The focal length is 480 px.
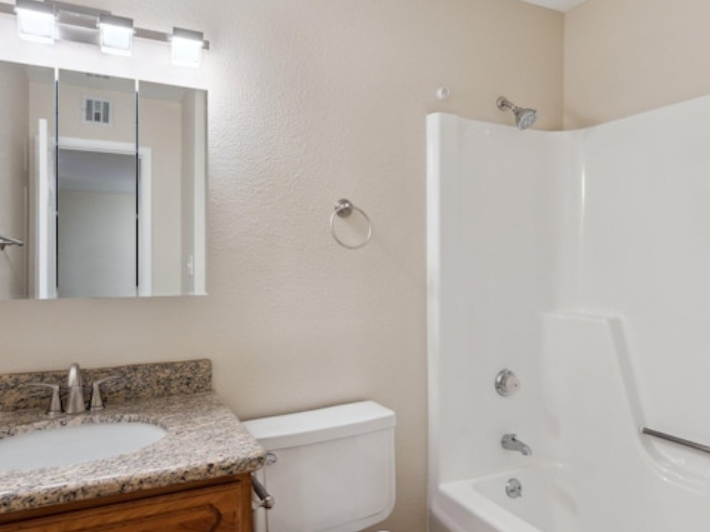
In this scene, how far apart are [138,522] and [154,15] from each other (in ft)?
4.69

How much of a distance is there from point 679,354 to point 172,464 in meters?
1.75

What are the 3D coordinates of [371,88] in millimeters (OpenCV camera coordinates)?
(56, -672, 1817)

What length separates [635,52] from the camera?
209 cm

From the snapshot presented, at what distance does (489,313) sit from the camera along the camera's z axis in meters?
2.01

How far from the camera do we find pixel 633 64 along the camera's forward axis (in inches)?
82.3

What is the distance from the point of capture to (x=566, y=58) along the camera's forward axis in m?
2.33

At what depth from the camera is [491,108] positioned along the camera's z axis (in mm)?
2102

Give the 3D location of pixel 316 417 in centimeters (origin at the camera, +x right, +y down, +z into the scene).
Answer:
(-13, 51, 161)

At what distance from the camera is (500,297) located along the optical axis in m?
2.04

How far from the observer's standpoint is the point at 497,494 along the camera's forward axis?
1908mm

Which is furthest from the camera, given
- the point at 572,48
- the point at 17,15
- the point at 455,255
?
the point at 572,48

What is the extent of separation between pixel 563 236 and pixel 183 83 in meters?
1.70

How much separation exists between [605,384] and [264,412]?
134cm

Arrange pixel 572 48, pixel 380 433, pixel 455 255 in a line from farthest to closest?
pixel 572 48
pixel 455 255
pixel 380 433

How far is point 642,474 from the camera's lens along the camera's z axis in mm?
1859

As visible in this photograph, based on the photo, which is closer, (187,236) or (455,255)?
(187,236)

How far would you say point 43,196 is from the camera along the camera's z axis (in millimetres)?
1267

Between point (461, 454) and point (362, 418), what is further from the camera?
point (461, 454)

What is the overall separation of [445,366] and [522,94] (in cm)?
126

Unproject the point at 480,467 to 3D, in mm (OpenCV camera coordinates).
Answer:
(493, 801, 1957)

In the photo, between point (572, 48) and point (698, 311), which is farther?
point (572, 48)

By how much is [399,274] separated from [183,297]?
82 cm
